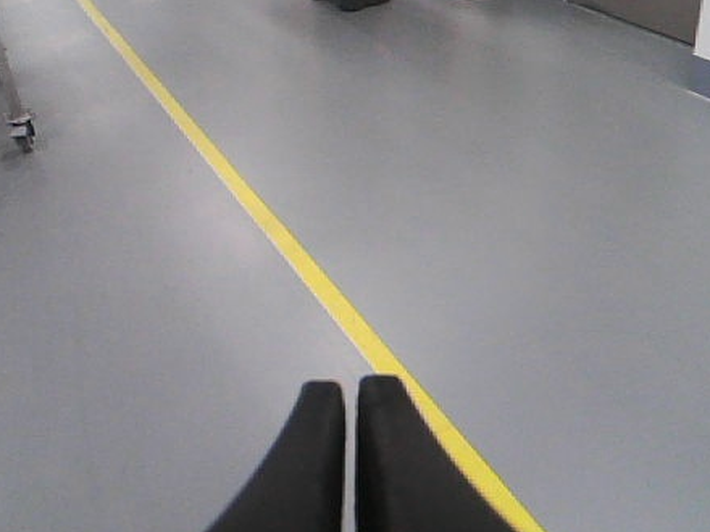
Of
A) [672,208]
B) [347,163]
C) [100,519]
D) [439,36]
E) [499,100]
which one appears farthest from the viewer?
[439,36]

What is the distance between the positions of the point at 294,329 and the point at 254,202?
0.564m

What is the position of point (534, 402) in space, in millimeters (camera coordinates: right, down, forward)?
(328, 249, 1472)

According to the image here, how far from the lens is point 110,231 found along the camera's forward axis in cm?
206.6

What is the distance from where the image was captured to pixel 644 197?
202.2 cm

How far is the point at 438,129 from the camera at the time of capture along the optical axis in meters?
2.416

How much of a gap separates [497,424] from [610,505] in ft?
0.762

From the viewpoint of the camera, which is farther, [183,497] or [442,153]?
[442,153]

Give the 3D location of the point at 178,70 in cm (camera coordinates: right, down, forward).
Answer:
(-66.8, -74.2, 298.4)

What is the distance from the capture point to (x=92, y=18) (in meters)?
3.581

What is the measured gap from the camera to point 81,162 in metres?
2.407

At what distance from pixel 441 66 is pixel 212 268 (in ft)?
4.389

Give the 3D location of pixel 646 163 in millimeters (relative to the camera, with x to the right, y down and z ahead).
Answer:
(789, -279, 2164)

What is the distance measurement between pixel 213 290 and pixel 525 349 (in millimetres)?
709

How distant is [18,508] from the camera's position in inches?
53.71

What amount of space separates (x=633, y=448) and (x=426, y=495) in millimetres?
1397

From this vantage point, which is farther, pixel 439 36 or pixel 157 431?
pixel 439 36

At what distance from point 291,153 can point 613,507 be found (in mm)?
1416

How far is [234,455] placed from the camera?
4.662 ft

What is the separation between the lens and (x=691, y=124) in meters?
2.330

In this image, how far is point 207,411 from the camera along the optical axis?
1513 millimetres

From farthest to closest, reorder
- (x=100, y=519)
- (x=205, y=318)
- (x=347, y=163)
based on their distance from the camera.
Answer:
(x=347, y=163), (x=205, y=318), (x=100, y=519)
